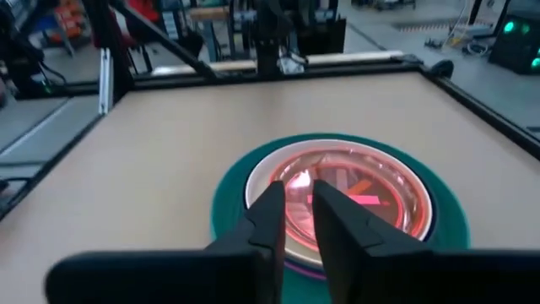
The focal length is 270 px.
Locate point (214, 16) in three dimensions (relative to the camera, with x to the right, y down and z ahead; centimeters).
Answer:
(-33.4, -81.7, 163.2)

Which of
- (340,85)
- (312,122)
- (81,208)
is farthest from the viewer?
(340,85)

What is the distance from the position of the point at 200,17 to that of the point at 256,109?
1.360m

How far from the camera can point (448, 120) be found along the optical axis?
48.0 centimetres

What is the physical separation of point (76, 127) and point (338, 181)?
0.533 m

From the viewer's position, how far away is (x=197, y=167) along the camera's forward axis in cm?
41.3

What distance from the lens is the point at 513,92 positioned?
245.9cm

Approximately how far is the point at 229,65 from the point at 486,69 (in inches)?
132.00

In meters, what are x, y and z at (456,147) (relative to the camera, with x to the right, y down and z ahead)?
(0.282, -0.009, 0.414)

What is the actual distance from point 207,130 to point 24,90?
0.538m

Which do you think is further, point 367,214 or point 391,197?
point 391,197

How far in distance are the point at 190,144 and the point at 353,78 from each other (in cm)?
41.9

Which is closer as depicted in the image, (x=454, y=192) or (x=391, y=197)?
(x=391, y=197)

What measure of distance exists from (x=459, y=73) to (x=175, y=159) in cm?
341.9

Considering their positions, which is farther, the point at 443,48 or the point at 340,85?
the point at 443,48

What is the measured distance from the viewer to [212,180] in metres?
0.386

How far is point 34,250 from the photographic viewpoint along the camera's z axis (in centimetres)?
30.4

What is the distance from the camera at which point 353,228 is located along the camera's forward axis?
0.223ft

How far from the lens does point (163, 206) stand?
35.0cm

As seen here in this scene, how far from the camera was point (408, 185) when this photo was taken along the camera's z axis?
11.35 inches

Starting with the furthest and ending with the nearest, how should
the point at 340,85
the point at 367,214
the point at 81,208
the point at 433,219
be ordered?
the point at 340,85 > the point at 81,208 > the point at 433,219 > the point at 367,214

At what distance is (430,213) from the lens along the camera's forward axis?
251mm

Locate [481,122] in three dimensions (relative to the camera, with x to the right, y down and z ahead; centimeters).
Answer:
(36.3, -5.4, 46.8)
